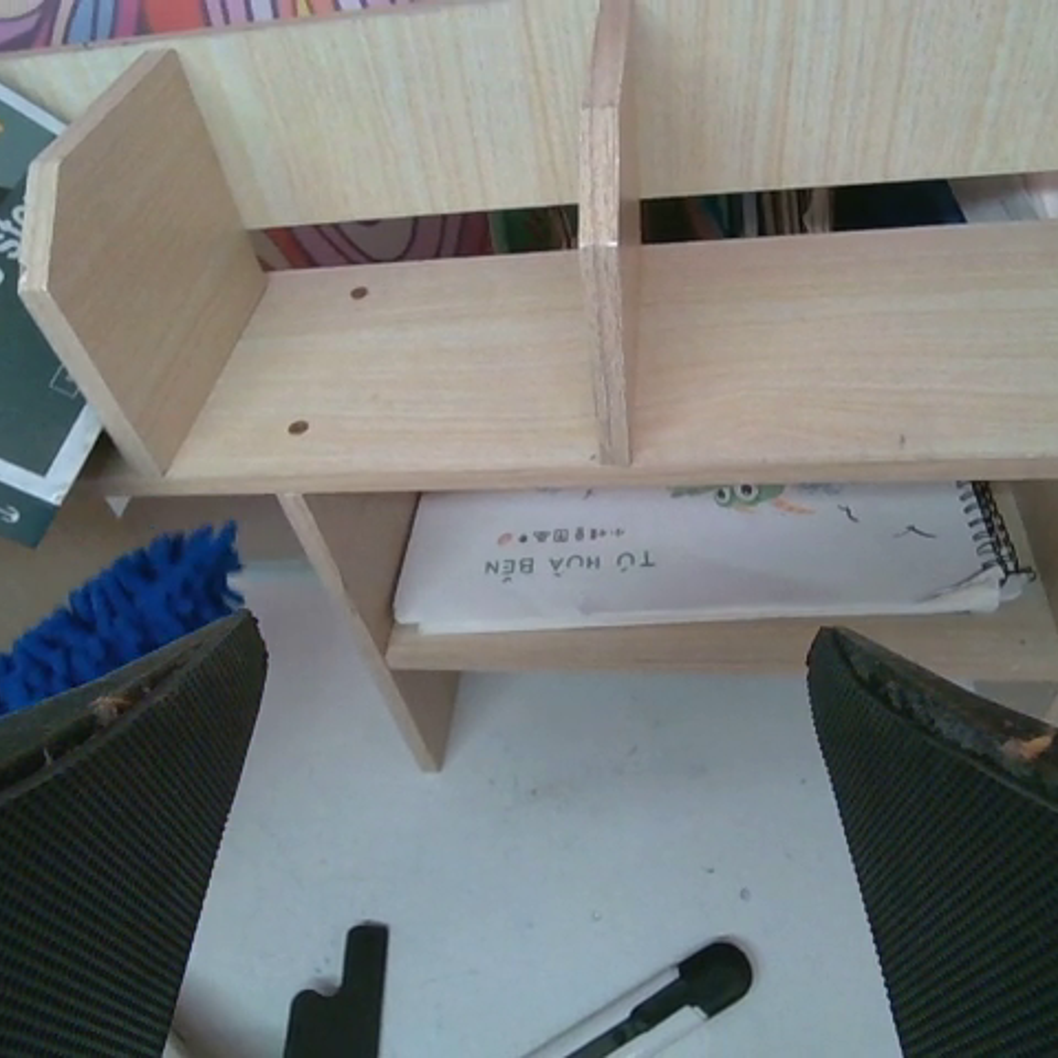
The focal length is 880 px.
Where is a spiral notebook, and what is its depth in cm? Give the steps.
Position in the image: (730, 552)
Edge pixels: (405, 565), (1013, 547)
Apparent size = √((1013 - 405)² + (565 - 547)²) = 608 px
Real size ≈ 29.1 cm
Distance = focal length · real size / apparent size = 880 · 29.1 / 608 = 42.1 cm
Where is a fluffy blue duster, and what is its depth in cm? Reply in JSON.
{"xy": [166, 589], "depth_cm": 41.1}
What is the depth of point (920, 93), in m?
0.332
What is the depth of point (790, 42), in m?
0.323
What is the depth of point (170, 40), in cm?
34.9
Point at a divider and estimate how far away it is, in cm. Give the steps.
Position in the image: (142, 281)
Edge pixels: (78, 120), (194, 418)
Apparent size = √((194 - 78)² + (418 - 120)²) = 320 px
Real size ≈ 11.5 cm
Distance = focal length · real size / apparent size = 880 · 11.5 / 320 = 31.6 cm
